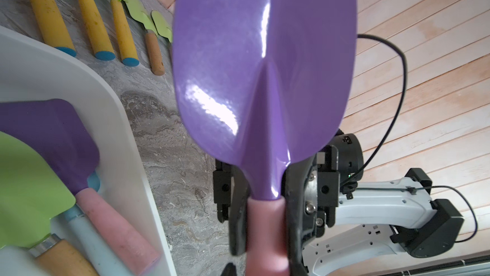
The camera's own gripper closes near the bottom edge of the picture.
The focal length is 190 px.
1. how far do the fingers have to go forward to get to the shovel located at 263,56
Around 0.017 metres to go.
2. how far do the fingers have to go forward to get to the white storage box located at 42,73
Around 0.133 metres to go.
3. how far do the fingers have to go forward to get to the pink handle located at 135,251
Around 0.064 metres to go.
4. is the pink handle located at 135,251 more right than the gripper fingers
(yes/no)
No.
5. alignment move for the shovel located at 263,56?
0.000 metres to the left and 0.089 metres up should do it.
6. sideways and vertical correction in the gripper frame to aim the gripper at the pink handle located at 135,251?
The sideways and vertical offset from the gripper's axis to the pink handle located at 135,251 is 0.125 metres to the left and 0.066 metres down.
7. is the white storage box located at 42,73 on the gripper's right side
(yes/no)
No.
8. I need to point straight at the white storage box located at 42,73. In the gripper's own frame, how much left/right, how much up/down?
The sideways and vertical offset from the gripper's axis to the white storage box located at 42,73 is 0.210 metres to the left and 0.078 metres up.
